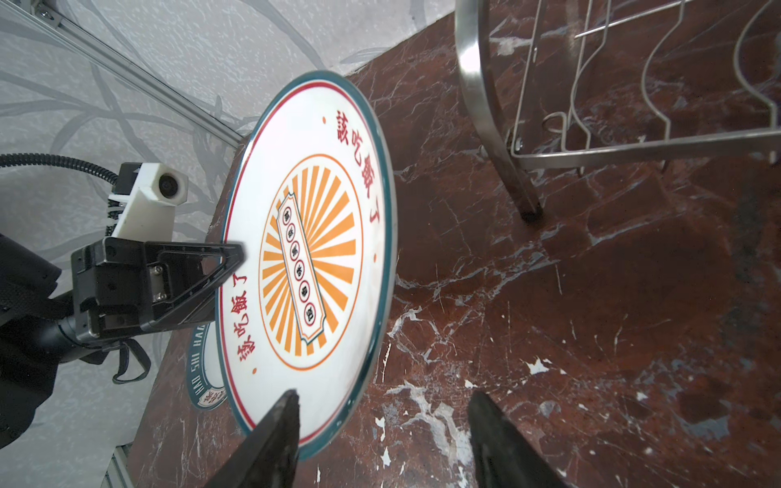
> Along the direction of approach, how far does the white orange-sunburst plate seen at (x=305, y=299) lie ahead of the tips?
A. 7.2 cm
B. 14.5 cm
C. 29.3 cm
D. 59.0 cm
A
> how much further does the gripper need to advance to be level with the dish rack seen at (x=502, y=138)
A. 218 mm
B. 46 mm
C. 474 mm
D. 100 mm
D
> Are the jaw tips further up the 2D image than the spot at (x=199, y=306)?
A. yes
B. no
B
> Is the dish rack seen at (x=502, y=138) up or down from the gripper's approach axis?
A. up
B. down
A
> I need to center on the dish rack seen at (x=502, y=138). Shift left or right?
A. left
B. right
B
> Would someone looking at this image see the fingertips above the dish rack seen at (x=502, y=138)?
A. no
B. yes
A
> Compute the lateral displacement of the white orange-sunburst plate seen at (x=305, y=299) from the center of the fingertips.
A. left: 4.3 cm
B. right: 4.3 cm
A
